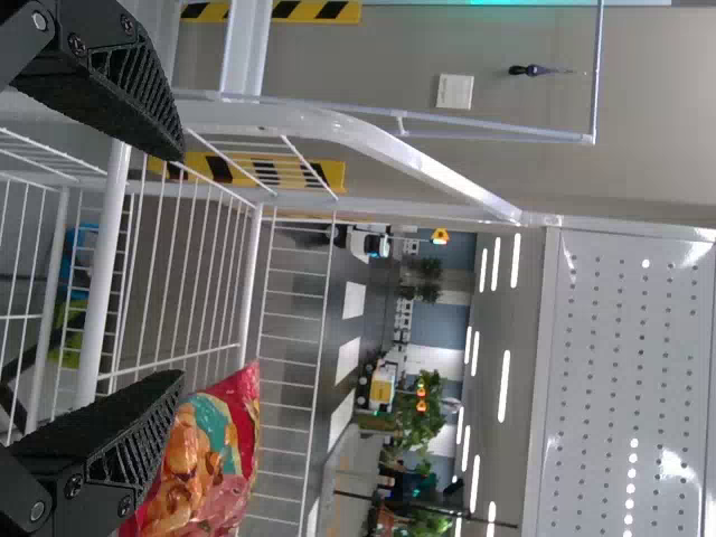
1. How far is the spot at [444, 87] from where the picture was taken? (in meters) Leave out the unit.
1.55
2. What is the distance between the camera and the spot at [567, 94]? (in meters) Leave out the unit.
1.48
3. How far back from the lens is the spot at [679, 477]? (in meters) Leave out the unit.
0.46
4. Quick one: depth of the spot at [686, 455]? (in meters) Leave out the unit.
0.46
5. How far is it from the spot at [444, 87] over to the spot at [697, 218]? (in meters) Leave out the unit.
1.00
